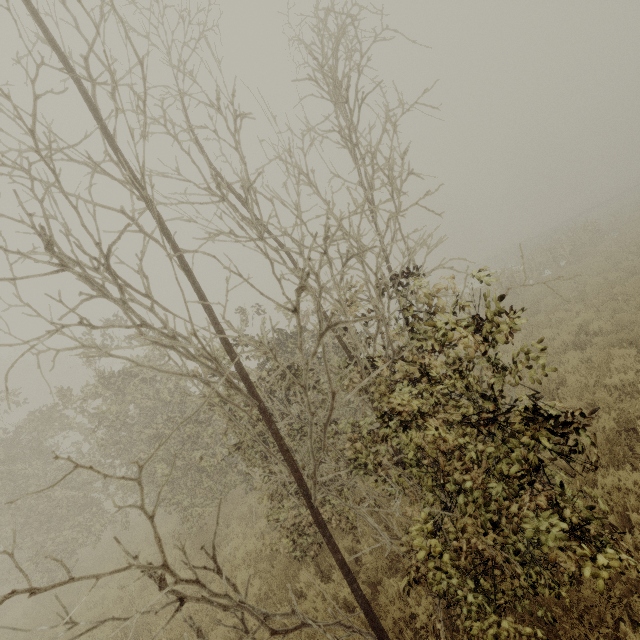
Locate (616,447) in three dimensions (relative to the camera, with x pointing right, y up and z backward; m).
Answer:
(4.67, -2.01, -5.04)

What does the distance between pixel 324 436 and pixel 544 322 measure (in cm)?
1112

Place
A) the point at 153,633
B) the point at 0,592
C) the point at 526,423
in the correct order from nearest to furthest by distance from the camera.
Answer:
the point at 526,423
the point at 153,633
the point at 0,592

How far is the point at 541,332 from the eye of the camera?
10.5m

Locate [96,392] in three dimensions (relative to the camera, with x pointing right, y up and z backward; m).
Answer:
(-6.30, -2.04, -9.02)

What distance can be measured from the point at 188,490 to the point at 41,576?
6.83 meters

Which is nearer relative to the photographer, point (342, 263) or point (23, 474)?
point (342, 263)

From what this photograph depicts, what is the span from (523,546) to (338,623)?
1996 mm

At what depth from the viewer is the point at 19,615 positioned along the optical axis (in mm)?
10203

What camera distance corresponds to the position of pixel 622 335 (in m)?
7.65

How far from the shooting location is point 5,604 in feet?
38.7

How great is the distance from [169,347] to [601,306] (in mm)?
12794

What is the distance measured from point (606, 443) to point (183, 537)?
35.8ft

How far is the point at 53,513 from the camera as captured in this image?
10773 mm

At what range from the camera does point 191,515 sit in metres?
9.00

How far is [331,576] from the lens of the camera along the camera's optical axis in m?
5.89

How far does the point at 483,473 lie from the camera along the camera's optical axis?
249 cm

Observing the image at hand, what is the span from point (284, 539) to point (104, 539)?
39.5 ft

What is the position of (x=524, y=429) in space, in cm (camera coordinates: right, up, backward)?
(128, -69, -201)

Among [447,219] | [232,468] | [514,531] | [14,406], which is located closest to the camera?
[514,531]

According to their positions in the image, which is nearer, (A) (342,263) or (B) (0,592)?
(A) (342,263)

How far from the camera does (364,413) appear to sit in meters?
4.60

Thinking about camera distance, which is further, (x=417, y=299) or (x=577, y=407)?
(x=577, y=407)
